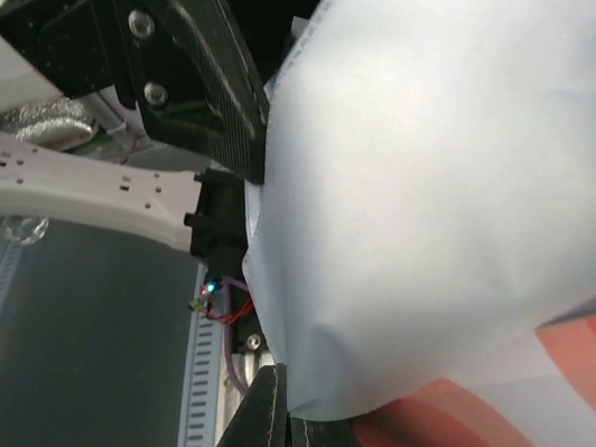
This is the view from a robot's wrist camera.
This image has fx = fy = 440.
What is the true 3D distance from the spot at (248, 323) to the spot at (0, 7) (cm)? The distance is about 35.6 cm.
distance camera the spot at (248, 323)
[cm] 48.4 cm, roughly.
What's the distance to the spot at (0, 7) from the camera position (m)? Looks like 0.223 m.
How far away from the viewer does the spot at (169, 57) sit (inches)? Its depth is about 4.8 in.
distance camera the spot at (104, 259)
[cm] 62.4 cm from the camera.
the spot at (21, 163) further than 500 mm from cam no
